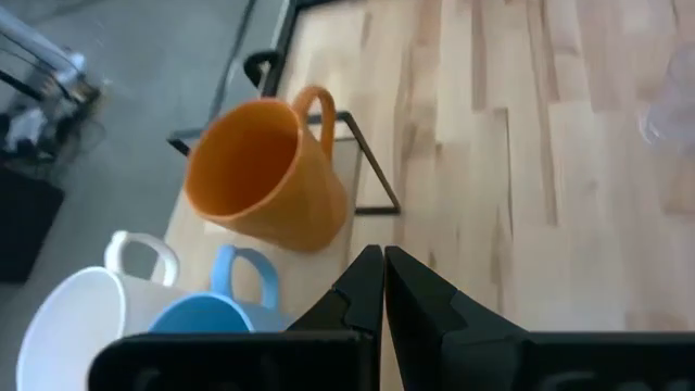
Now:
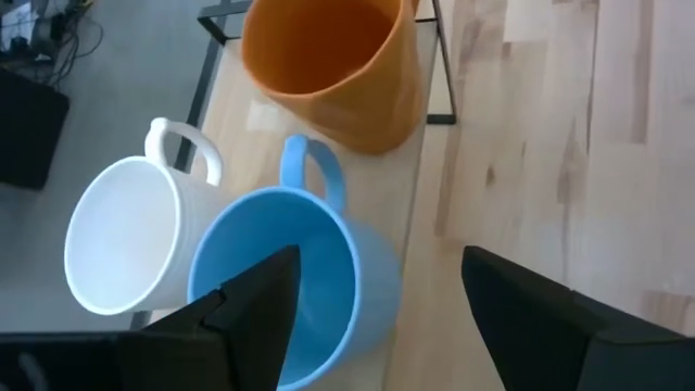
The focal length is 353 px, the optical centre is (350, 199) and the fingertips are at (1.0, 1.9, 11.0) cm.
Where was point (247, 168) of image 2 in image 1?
[203, 267]
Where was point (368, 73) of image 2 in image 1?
[275, 198]
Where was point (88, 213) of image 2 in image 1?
[47, 322]
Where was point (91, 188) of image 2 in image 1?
[53, 297]
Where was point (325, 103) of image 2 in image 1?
[245, 222]
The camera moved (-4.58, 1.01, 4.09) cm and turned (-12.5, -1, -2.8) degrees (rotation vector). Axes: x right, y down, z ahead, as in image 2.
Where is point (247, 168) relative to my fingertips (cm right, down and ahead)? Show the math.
Match in image 1: (203, 267)
Lens distortion: small
Without the rotation = (203, 267) rotated by (12.5, 1, 2.8) degrees = (211, 182)
Disparity in x = 211 - 247 = -36 px
Pixels from centre = 211 - 350 = -139 px
Depth = (focal length × move right - pixels from centre × move ahead) / disparity = (353 × (-4.58) - (-139) × 4.09) / (-36) = (-1616.74 - (-568.51)) / (-36) = -1048.23 / (-36) = 29.1 cm
Right of the camera = (x - centre x) × depth / focal length = (247 - 350) × 29.1 / 353 = -8.5 cm
Down from the camera = (y - centre y) × depth / focal length = (168 - 199) × 29.1 / 353 = -2.6 cm
From the fingertips = (right, down, depth) - fingertips = (-8.5, -2.6, 29.1) - (1.0, 1.9, 11.0) = (-9.5, -4.5, 18.1) cm
Is that point where the fingertips would close? no
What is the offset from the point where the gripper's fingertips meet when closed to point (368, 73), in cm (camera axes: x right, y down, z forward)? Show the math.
Match in image 1: (275, 198)
Lens distortion: small
Without the rotation = (275, 198) rotated by (12.5, 1, 2.8) degrees = (282, 116)
Disparity in x = 282 - 368 = -86 px
Pixels from centre = 282 - 350 = -68 px
Depth = (focal length × move right - pixels from centre × move ahead) / disparity = (353 × (-4.58) - (-68) × 4.09) / (-86) = (-1616.74 - (-278.12)) / (-86) = -1338.62 / (-86) = 15.6 cm
Right of the camera = (x - centre x) × depth / focal length = (368 - 350) × 15.6 / 353 = 0.8 cm
Down from the camera = (y - centre y) × depth / focal length = (73 - 199) × 15.6 / 353 = -5.6 cm
From the fingertips = (right, down, depth) - fingertips = (0.8, -5.6, 15.6) - (1.0, 1.9, 11.0) = (-0.2, -7.5, 4.6) cm
Is that point where the fingertips would close? no
